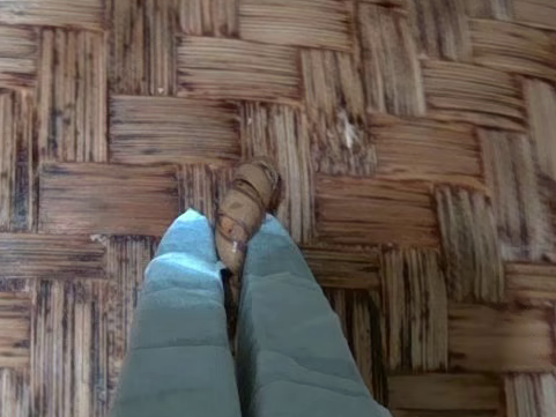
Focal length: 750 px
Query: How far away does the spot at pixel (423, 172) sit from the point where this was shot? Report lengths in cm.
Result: It's about 16.2 centimetres away.
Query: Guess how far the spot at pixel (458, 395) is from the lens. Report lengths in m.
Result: The depth is 0.155 metres.
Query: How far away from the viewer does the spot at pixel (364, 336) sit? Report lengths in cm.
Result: Around 15.2 centimetres.
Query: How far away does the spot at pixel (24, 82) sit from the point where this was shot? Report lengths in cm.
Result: Looks like 14.6 centimetres.
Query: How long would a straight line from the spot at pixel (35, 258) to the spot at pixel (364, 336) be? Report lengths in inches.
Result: approx 2.6 inches
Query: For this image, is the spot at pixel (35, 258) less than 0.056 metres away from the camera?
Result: No.
